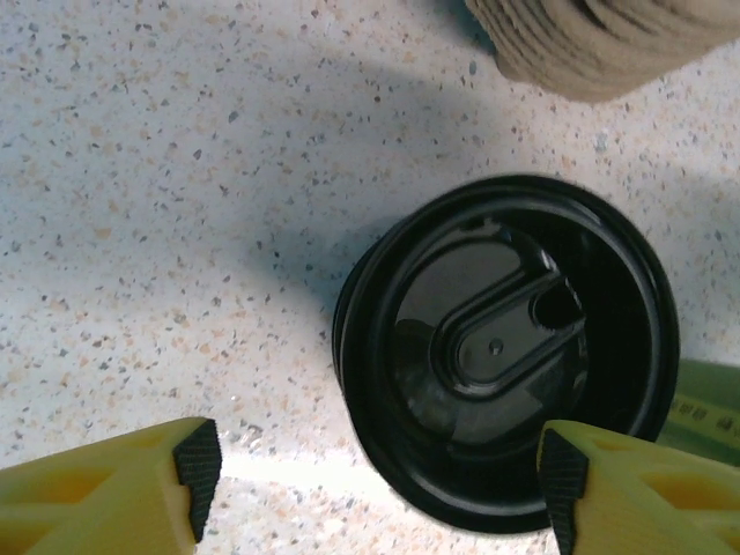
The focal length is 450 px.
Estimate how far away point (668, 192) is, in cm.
19.7
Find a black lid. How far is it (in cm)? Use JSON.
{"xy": [512, 309], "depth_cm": 12.6}
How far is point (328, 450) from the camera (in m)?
0.175
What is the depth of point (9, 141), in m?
0.151
